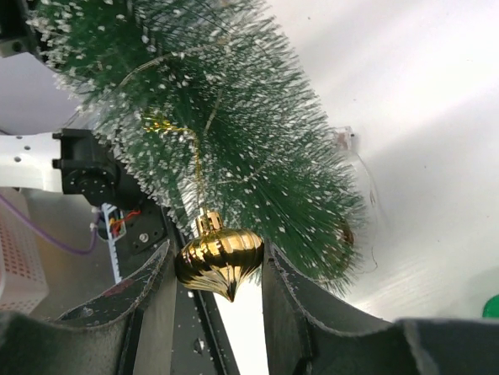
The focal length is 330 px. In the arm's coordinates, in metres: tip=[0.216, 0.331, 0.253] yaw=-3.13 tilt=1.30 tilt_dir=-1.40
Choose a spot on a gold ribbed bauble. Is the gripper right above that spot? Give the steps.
Gold ribbed bauble: at (214, 263)
Going straight down, the gripper lands at: (222, 249)
Gap right in the picture ~ 0.007 m (measured parallel to the ground, though from here the point appears left of the landing spot)
Gap up in the picture ~ -0.010 m
Picture right, in the arm's axes = (cos(yaw), sin(yaw)) = (cos(-3.13), sin(-3.13)) = (-1.000, -0.012)
Picture up, in the arm's axes = (-sin(yaw), cos(yaw)) = (0.012, -1.000)
Move = gap right * picture right + gap up * picture up = 0.007 * (-1.000, -0.012) + (-0.010) * (0.012, -1.000) = (-0.007, 0.010) m
Goal = tip + move = (0.216, 0.331) + (-0.007, 0.010) = (0.209, 0.341) m
Length of the move = sqrt((-0.007)**2 + 0.010**2) = 0.012 m
Lined up (within 0.02 m)? 0.012 < 0.02, so yes
